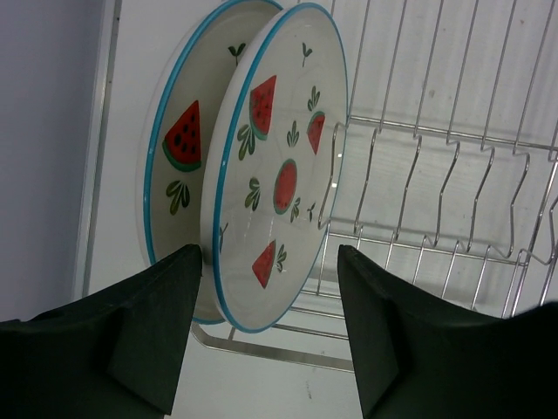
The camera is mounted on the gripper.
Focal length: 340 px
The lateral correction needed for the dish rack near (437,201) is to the right.
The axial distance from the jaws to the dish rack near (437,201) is 14 cm.
